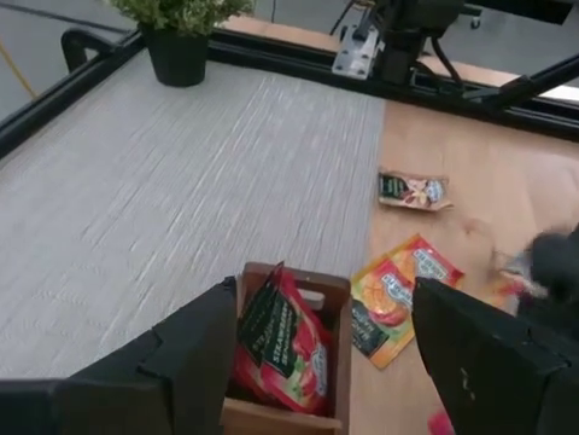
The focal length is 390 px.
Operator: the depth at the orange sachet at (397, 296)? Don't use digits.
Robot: thirty-one centimetres
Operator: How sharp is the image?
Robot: The image is rather soft, with a noticeably blurry dark area at the right edge.
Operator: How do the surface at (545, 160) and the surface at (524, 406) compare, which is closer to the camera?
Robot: the surface at (524, 406)
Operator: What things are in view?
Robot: There is a potted plant, a brown box with red packaging inside, several colourful sachets, a pale mat, a table with a black frame, and black gripper fingers.
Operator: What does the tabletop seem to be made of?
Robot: Light-coloured wood
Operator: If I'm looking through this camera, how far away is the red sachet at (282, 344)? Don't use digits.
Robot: twenty-one centimetres
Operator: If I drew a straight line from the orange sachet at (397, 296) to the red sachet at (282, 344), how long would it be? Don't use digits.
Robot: fourteen centimetres
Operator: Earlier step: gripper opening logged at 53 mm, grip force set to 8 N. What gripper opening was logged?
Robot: 53 mm
